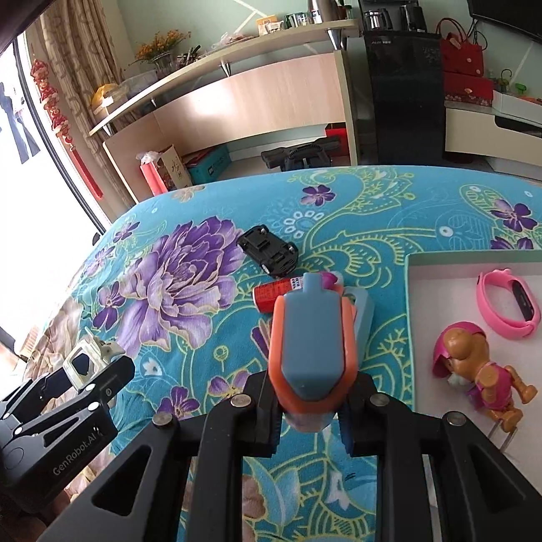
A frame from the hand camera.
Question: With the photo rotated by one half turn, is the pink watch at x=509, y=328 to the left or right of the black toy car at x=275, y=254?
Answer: left

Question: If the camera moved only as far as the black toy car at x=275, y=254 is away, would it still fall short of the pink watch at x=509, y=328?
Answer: no

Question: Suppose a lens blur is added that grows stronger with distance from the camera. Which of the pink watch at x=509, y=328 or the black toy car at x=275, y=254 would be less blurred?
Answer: the pink watch

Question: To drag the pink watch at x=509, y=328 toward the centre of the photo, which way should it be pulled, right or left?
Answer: left

